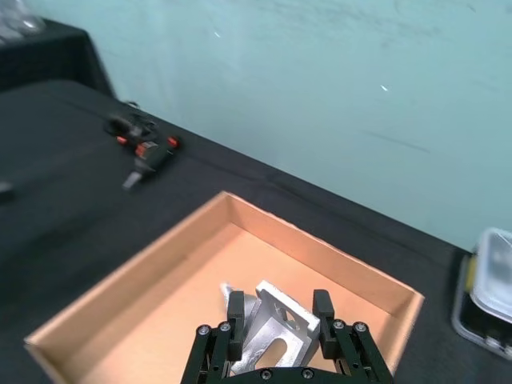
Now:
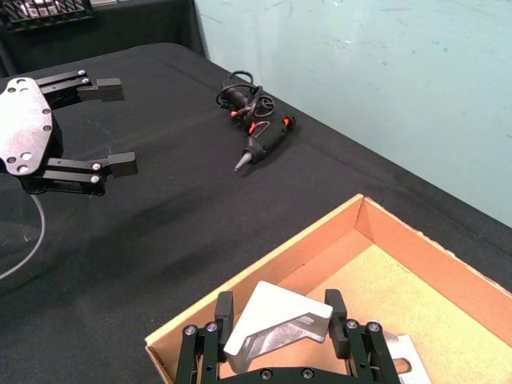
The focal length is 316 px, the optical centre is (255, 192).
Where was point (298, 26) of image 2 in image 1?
[189, 55]
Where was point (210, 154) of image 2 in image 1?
[102, 178]
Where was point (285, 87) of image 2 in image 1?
[187, 111]
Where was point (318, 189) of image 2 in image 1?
[201, 194]
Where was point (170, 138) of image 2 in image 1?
[62, 169]
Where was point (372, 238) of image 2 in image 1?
[244, 227]
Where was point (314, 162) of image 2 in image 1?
[198, 173]
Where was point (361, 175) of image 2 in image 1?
[238, 178]
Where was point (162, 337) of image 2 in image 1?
[47, 335]
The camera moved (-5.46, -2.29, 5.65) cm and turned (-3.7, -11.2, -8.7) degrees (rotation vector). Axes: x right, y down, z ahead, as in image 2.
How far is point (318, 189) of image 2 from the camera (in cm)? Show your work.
Same point in image 1: (201, 194)
Lens distortion: small
With the camera's turn undone = (201, 194) rotated by (3.7, 11.2, 8.7) degrees = (265, 170)
Parallax in x = 265 - 318 = -53 px
Pixels from centre = 265 - 255 = 10 px
Depth = (focal length * move right - pixels from centre * move ahead) / parallax = (316 * (-5.46) - 10 * 5.65) / (-53) = (-1725.36 - 56.5) / (-53) = -1781.86 / (-53) = 33.6 cm
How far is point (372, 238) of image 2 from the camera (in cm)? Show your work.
Same point in image 1: (244, 227)
Lens distortion: small
With the camera's turn undone = (244, 227) rotated by (3.7, 11.2, 8.7) degrees = (302, 209)
Parallax in x = 302 - 372 = -70 px
Pixels from centre = 302 - 255 = 47 px
Depth = (focal length * move right - pixels from centre * move ahead) / parallax = (316 * (-5.46) - 47 * 5.65) / (-70) = (-1725.36 - 265.55) / (-70) = -1990.91 / (-70) = 28.4 cm
